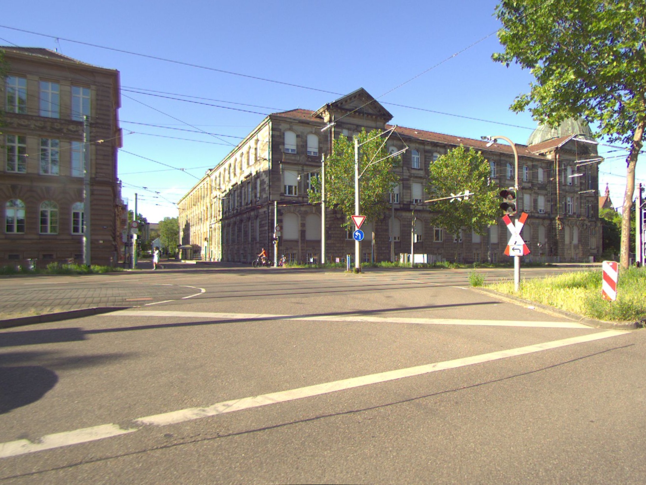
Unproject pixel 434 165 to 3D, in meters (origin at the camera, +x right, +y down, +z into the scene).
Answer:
(11.91, -7.93, 42.57)

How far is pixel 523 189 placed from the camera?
60.2 meters

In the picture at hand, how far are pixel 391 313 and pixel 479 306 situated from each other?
2.60 m

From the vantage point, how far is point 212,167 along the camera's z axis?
225 feet

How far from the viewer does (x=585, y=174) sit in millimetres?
69510

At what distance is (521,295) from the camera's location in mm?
10910

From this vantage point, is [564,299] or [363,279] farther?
[363,279]

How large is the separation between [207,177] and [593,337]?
72262 millimetres

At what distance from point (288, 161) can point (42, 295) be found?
34079 mm

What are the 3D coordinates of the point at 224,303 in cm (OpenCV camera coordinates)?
(-230, 137, 929)

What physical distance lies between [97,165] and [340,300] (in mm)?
32066

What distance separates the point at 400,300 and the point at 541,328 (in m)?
3.60

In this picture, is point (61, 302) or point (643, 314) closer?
point (643, 314)

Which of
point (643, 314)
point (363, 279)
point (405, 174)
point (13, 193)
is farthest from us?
point (405, 174)

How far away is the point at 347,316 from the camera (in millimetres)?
8050

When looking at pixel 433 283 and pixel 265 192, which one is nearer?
pixel 433 283

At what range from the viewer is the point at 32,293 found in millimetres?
11052

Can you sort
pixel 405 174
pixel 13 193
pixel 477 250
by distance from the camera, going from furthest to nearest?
pixel 477 250 → pixel 405 174 → pixel 13 193

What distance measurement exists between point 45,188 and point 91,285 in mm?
23900

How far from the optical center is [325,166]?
1497 inches

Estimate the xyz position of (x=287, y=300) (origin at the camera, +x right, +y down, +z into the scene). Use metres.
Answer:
(-0.88, 1.40, 9.95)

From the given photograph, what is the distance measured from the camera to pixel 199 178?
78758mm

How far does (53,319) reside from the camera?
7.42 m
